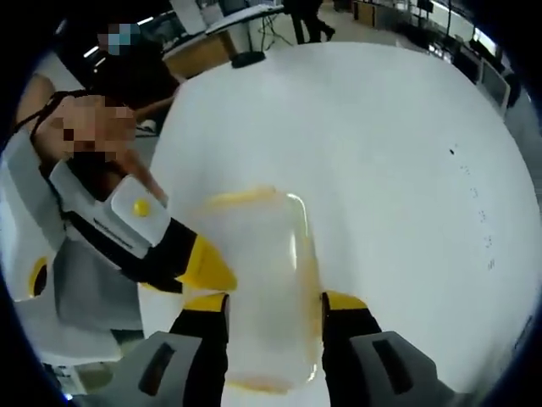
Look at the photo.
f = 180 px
Please give distance of the surface at (316, 63) from the surface at (273, 77). A rough figure will do. Answer in a sentence.
I'd say 122 millimetres.
Work out how far the surface at (263, 167) is from the surface at (303, 273). A rough figure will do. Answer in a sentence.
They're about 148 millimetres apart.
Report the depth value at the surface at (146, 107). A rough figure will do. Tell me briefly.
Roughly 611 millimetres.
Camera distance of the surface at (363, 225)? A rough figure will do. Answer in a sentence.
It's 190 millimetres away.
what's the real distance the surface at (363, 225) to the surface at (262, 334)
A rough figure will do. Tell me briefly.
Roughly 176 millimetres.
Depth of the surface at (273, 77) from the viewer? A rough figure will do. Tell me briefly.
Somewhere near 329 millimetres.
Given the surface at (262, 334) and the surface at (263, 167), return the one farther from the camera. Answer in a sentence.
The surface at (263, 167) lies farther out.
Need depth of the surface at (316, 63) from the camera. A rough figure will do. Answer in a sentence.
It's about 327 millimetres away.
